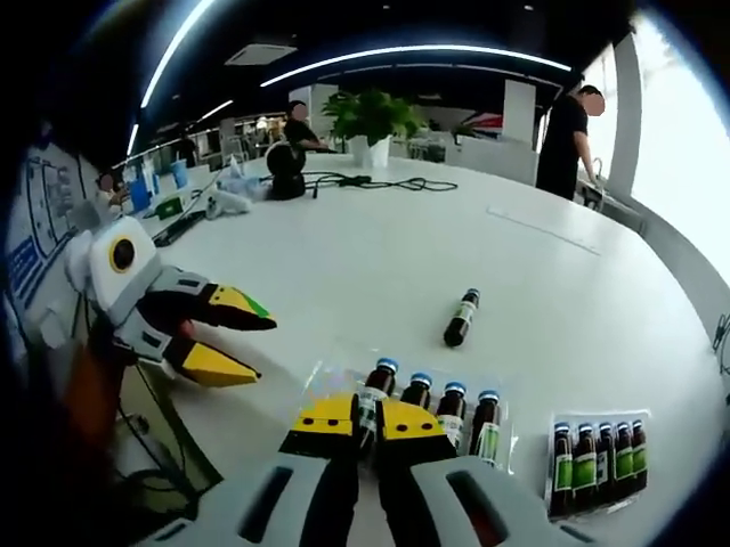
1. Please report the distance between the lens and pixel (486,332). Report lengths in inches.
7.9
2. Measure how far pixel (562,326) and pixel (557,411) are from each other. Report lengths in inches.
4.3
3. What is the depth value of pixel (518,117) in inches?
144.4
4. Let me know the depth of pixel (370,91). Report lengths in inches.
25.0
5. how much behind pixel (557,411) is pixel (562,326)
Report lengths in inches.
2.9
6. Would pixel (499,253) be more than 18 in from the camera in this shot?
no
